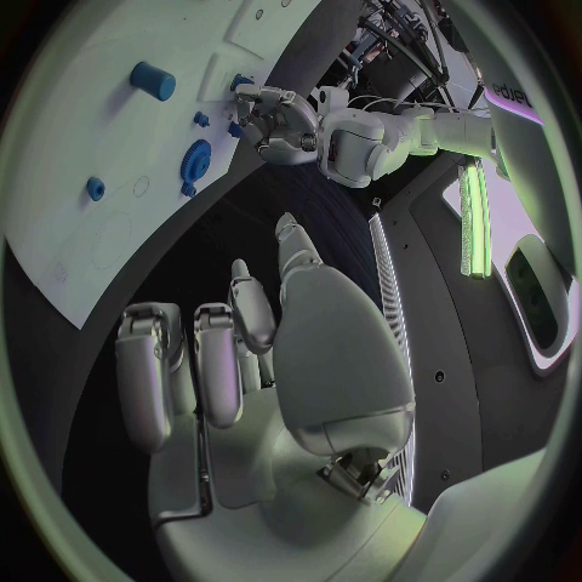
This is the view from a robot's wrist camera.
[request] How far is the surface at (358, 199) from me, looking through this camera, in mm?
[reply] 2507 mm.
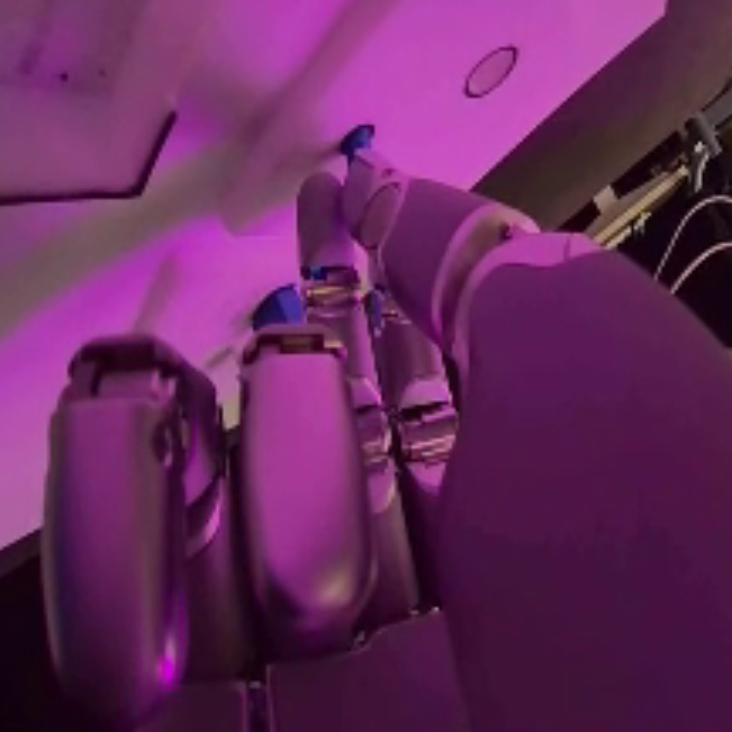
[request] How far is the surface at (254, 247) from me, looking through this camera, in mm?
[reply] 161 mm.
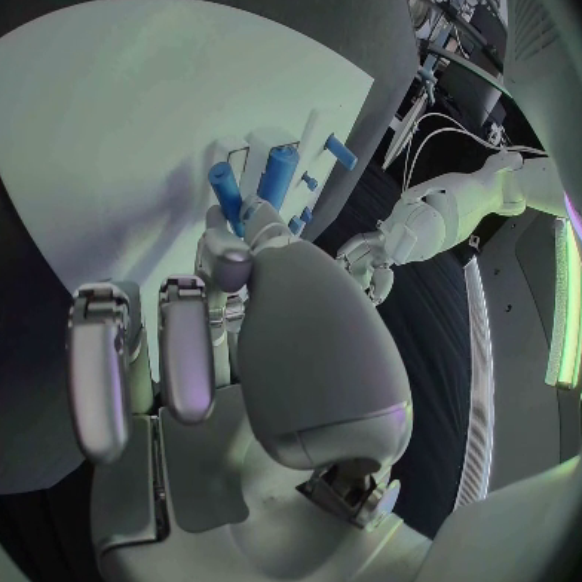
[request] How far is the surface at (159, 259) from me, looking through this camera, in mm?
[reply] 125 mm.
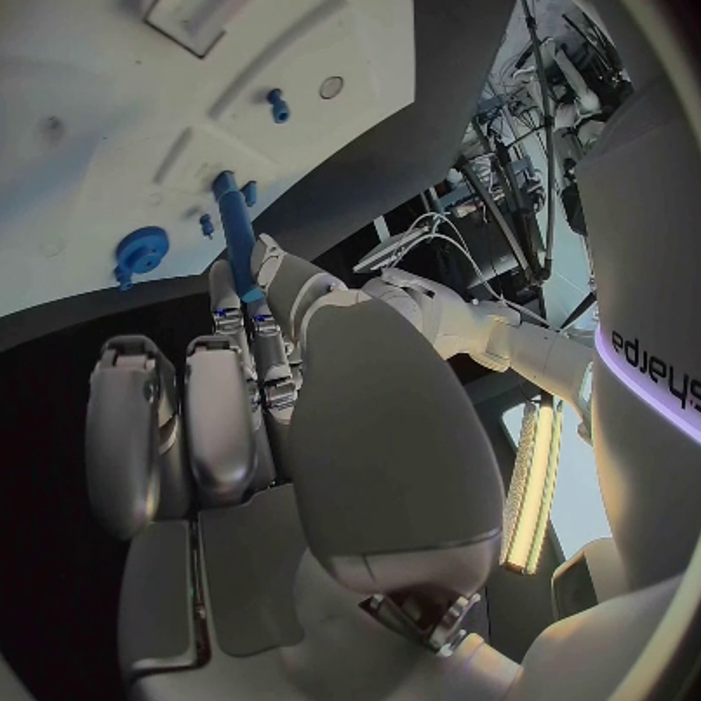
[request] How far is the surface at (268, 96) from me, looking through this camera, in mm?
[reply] 122 mm.
